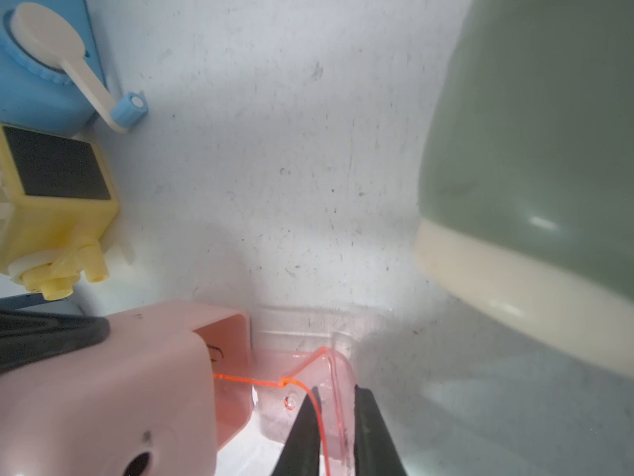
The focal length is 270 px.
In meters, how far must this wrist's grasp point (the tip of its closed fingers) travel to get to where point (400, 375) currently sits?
0.026

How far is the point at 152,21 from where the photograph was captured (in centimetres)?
14.7

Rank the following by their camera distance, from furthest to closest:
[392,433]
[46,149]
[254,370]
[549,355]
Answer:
[46,149] > [254,370] > [392,433] > [549,355]

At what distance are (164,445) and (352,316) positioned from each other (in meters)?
0.071

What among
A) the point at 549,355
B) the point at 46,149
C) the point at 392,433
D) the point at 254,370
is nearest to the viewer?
the point at 549,355

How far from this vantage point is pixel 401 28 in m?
0.090

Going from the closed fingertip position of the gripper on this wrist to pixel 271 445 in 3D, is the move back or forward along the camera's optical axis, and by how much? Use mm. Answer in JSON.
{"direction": "forward", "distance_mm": 32}

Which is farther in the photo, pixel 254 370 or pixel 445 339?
pixel 254 370

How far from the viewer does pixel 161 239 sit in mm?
155

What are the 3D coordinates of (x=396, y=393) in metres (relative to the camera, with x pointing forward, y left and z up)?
(0.097, -0.029, -0.054)

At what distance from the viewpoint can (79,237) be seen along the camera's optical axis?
160mm

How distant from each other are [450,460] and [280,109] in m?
0.138

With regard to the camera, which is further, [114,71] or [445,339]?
[114,71]

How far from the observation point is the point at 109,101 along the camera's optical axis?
0.152 m

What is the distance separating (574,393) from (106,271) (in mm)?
229

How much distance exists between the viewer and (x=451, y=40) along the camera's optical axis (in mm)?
84

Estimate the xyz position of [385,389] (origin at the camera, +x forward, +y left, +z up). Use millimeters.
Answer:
(99, -26, -54)

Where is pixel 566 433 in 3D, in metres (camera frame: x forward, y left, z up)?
(0.076, -0.073, -0.053)

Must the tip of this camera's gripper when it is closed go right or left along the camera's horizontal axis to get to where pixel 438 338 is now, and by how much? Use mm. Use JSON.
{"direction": "right", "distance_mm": 36}

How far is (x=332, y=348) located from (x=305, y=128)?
8.3cm

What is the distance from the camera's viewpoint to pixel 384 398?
10.0 centimetres

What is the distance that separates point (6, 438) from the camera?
0.061 metres

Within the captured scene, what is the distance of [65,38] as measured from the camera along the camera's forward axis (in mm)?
144

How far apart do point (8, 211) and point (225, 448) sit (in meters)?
0.156

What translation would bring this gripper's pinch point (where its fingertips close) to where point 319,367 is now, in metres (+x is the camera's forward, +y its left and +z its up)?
(0.015, 0.004, 0.004)

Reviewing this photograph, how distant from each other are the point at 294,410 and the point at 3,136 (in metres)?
0.194

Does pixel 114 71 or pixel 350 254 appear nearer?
pixel 350 254
